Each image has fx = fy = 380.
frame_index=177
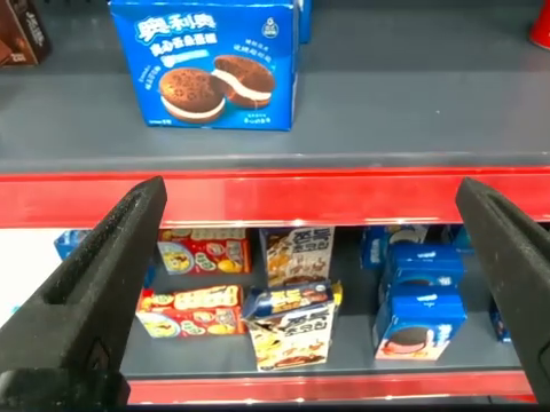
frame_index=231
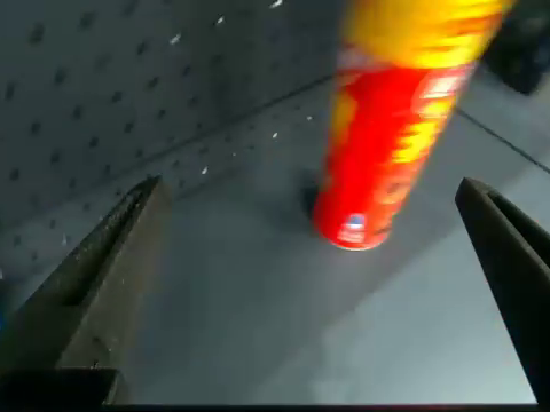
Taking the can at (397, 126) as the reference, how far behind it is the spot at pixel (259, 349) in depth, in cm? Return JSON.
{"estimate_cm": 5.1}
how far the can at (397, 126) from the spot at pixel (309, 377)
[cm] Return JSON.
{"estimate_cm": 16.2}
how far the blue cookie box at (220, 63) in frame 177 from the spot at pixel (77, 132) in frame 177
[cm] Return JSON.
{"estimate_cm": 11.4}
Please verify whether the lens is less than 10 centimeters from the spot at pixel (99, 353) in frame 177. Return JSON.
{"estimate": true}
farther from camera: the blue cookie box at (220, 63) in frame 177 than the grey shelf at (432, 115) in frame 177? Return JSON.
{"estimate": false}
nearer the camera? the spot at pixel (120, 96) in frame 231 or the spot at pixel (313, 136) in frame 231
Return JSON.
{"estimate": "spot at pixel (120, 96) in frame 231"}
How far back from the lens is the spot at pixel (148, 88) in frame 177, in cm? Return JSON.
{"estimate_cm": 24.6}
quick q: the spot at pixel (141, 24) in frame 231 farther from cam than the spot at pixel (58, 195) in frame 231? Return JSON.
{"estimate": false}
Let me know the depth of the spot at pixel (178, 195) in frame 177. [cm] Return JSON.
{"estimate_cm": 24.5}
